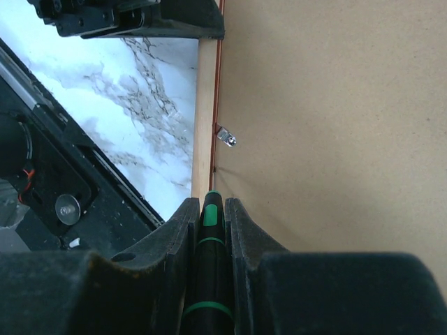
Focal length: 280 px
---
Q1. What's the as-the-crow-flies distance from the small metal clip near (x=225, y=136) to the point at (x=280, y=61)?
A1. It comes to 2.6 inches.

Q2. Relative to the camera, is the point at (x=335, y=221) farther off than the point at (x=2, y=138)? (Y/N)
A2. N

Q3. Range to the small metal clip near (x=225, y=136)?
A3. 8.1 inches.

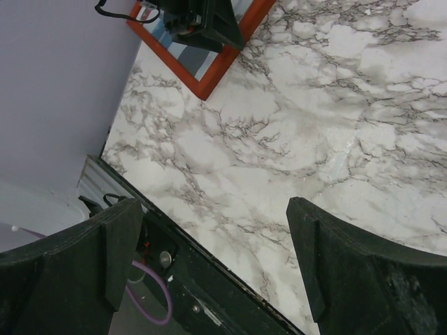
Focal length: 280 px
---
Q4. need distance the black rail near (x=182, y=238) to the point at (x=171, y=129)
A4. Close to 8.1 inches.

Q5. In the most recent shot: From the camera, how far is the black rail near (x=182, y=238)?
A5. Maybe 19.0 inches.

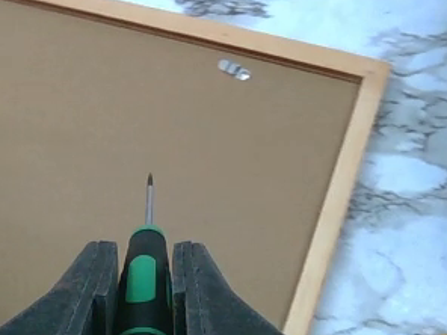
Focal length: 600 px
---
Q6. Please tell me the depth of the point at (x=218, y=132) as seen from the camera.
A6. Maybe 15.6 inches.

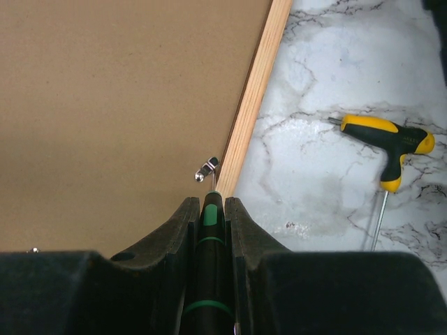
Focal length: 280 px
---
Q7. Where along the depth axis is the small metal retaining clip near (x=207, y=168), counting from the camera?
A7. Approximately 8.2 inches.

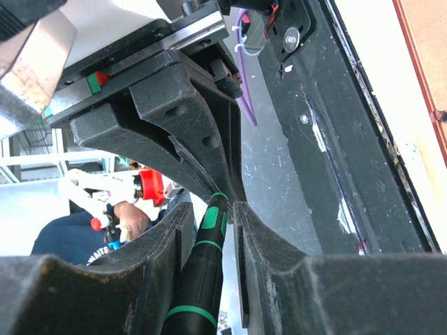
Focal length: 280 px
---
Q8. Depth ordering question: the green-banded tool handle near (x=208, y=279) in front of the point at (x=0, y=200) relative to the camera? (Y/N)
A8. Y

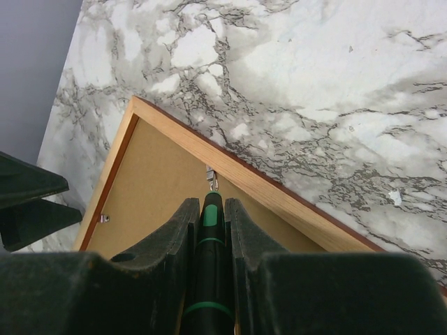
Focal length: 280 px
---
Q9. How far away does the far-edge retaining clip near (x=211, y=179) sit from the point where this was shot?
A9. It's about 8.2 inches away.

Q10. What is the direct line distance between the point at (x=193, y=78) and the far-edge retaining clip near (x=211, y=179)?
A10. That's roughly 3.9 inches.

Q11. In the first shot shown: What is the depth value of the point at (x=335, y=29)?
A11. Roughly 7.0 inches from the viewpoint.

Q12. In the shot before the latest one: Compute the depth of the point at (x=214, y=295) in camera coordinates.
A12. Maybe 3.5 inches.

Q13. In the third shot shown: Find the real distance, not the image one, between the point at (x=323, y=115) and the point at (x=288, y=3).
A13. Just about 3.6 inches.

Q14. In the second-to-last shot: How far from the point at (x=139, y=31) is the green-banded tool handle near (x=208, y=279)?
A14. Approximately 3.4 inches.

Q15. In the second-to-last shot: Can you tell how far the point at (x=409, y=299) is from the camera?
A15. Its depth is about 1.2 inches.

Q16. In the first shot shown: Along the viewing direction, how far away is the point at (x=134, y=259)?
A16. Looks like 2.7 inches.

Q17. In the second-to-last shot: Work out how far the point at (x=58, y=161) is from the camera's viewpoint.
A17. The point at (x=58, y=161) sits about 70.0 inches away.

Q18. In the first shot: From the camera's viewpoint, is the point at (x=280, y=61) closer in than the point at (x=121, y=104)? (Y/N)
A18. Y

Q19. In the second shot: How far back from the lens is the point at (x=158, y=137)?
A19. Roughly 21.6 inches.

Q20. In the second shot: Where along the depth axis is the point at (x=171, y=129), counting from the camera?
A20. Roughly 20.8 inches from the viewpoint.

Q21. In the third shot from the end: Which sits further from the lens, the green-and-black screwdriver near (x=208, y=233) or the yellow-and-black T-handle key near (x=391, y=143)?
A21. The yellow-and-black T-handle key is more distant.

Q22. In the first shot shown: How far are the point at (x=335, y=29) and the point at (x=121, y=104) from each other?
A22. Close to 7.0 inches.

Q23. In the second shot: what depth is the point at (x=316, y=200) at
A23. 13.9 inches from the camera.

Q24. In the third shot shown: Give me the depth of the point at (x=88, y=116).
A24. It's 16.2 inches away.

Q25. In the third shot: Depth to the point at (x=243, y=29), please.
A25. The point at (x=243, y=29) sits about 16.2 inches away.

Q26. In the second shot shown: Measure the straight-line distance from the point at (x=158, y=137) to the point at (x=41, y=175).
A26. About 12.9 inches.

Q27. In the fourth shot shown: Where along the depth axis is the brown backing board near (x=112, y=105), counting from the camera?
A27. Approximately 7.9 inches.

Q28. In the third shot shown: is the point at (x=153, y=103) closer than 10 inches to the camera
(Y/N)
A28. N

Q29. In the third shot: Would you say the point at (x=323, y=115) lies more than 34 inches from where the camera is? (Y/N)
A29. N

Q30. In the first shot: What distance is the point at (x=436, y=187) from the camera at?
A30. Roughly 6.7 inches.

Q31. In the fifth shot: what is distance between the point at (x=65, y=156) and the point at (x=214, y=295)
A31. My estimate is 76.7 inches.

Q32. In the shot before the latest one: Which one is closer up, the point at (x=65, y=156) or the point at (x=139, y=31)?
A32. the point at (x=139, y=31)

